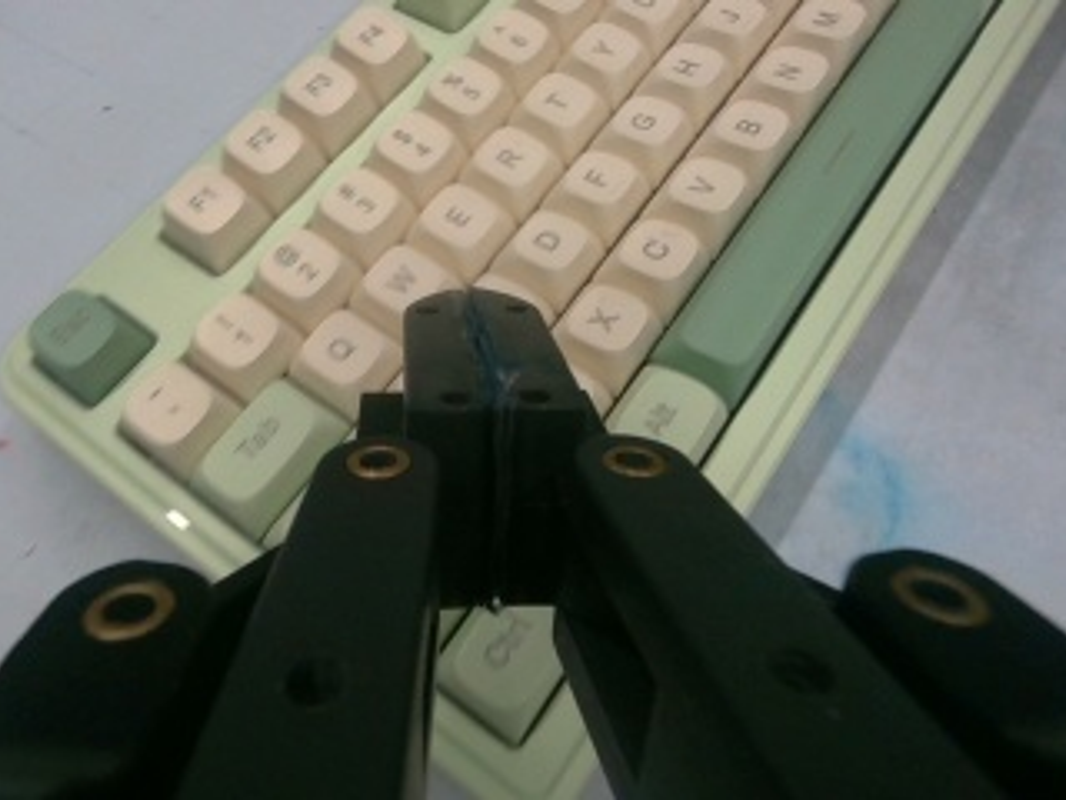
Someone facing the camera is told to glance toward the Ctrl key at pixel (91,341). With 12 o'clock straight ahead, should they glance nearer 9 o'clock or 3 o'clock?
3 o'clock
To hold on to the Ctrl key at pixel (91,341) for as long as possible while panning, which way should the camera go, left or right?
left
